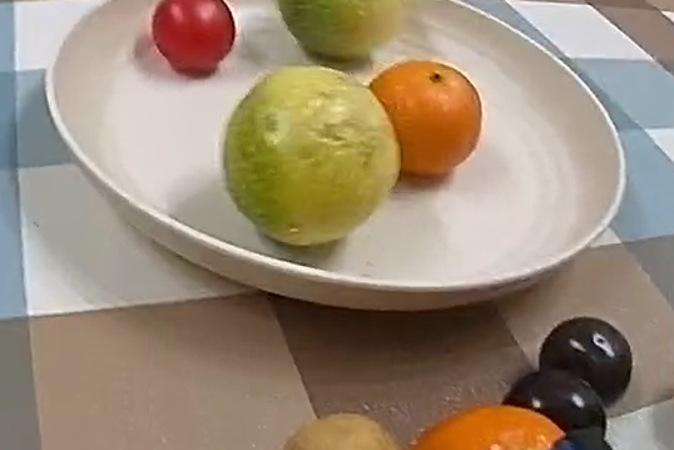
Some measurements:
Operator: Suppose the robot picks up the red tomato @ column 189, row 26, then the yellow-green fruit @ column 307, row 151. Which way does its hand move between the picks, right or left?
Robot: Right.
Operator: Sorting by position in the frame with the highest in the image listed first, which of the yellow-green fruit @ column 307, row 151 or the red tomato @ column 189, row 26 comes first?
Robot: The red tomato.
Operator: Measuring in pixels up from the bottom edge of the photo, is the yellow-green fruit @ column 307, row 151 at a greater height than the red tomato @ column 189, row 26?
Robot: No.
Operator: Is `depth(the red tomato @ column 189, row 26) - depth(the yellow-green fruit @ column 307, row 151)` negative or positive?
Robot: Positive.
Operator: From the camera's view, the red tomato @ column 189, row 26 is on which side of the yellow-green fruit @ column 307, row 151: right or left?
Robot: Left.
